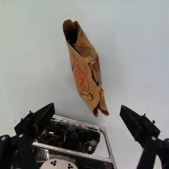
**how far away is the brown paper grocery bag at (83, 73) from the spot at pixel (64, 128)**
48.2 cm.

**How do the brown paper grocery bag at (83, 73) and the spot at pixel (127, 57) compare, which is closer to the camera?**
The brown paper grocery bag at (83, 73).

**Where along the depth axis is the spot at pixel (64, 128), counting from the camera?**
63.8 cm.

